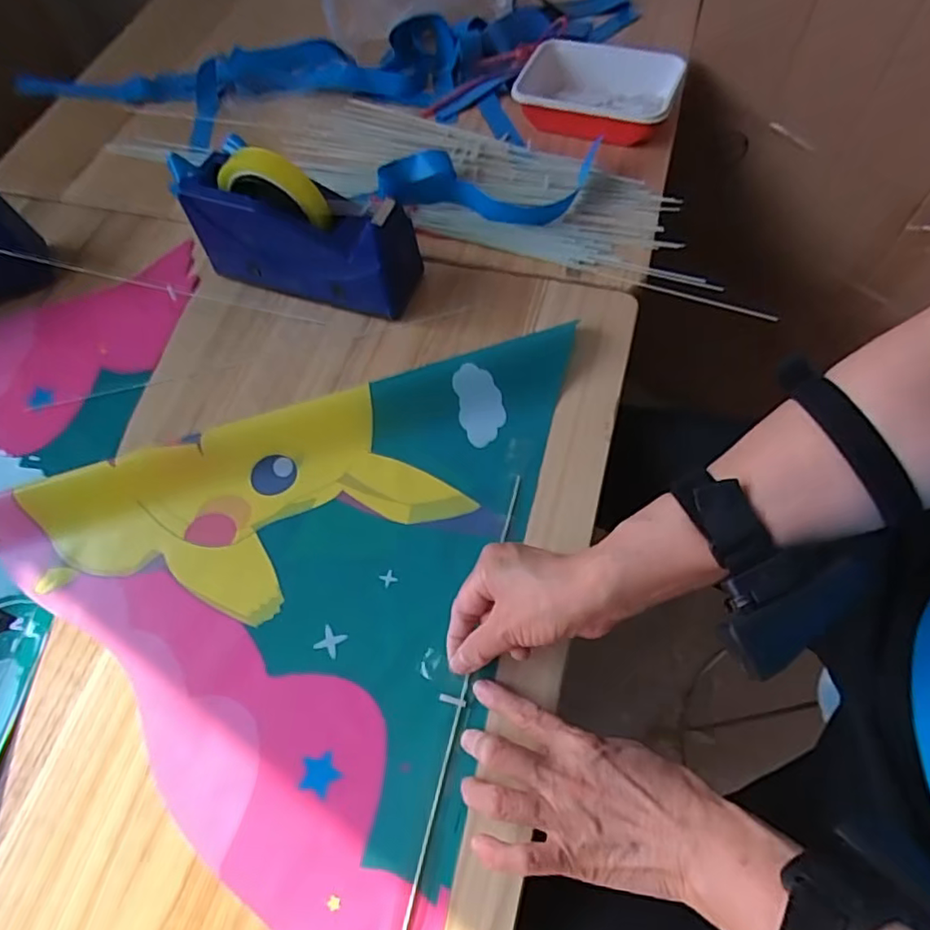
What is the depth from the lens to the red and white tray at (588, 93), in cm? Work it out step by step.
Opposite edges: (514, 81), (674, 103)
Real size across the line of sight ~ 17.8 cm
Size in pixels = sqrt((674 - 514)**2 + (103 - 81)**2) = 162 px
Focal length ~ 590 px
Depth = focal length * real size / size in pixels = 590 * 17.8 / 162 = 64.8 cm
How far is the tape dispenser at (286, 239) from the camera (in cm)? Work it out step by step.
Opposite edges: (177, 198), (423, 271)
Real size across the line of sight ~ 23.4 cm
Size in pixels = sqrt((423 - 177)**2 + (271 - 198)**2) = 257 px
Depth = focal length * real size / size in pixels = 590 * 23.4 / 257 = 53.7 cm
